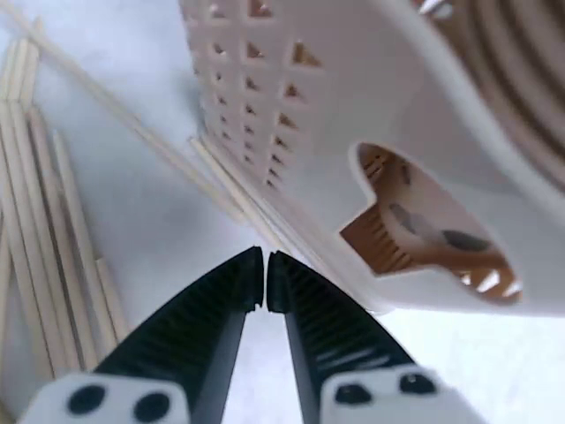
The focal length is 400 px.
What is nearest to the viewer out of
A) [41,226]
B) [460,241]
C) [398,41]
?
[398,41]

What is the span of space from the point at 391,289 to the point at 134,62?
18.5 centimetres

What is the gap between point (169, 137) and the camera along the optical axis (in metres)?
0.215

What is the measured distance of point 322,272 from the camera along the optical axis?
7.98 inches

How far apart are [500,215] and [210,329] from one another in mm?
68

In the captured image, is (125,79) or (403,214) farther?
(125,79)

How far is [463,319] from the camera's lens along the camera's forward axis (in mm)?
211

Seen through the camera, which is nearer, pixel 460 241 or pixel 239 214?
pixel 460 241

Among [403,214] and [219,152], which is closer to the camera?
[403,214]

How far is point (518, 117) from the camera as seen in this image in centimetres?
6.1

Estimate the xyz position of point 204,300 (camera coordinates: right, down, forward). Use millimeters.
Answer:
(-23, 24, 108)

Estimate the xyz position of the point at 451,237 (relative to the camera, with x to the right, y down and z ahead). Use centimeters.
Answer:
(4.2, 0.6, 10.3)

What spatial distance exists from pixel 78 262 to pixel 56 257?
0.011 meters

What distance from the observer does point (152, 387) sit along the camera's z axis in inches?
2.96

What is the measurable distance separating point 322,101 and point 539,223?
0.054 meters

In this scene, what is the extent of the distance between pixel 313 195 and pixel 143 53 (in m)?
0.148

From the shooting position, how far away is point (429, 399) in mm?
74

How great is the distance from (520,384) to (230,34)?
21.5 cm

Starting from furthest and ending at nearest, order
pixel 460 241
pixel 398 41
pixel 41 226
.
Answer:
1. pixel 41 226
2. pixel 460 241
3. pixel 398 41

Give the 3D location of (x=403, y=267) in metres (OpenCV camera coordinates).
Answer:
(0.039, 0.019, 0.137)

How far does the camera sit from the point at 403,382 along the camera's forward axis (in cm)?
7.9

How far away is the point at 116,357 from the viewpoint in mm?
86

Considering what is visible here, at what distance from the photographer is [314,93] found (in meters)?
0.098
